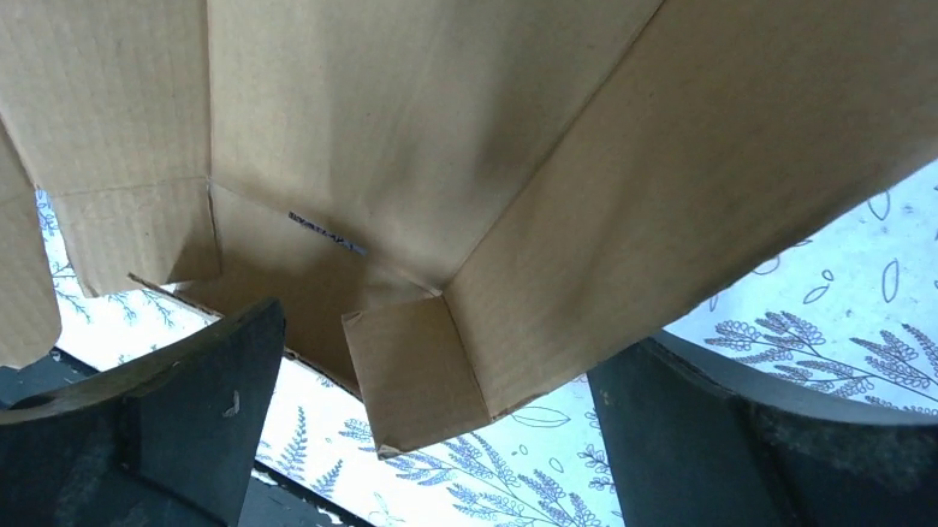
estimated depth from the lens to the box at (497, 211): 146 mm
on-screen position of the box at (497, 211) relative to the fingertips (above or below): above
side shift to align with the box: 19 mm right
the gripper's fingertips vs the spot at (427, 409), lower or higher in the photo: higher
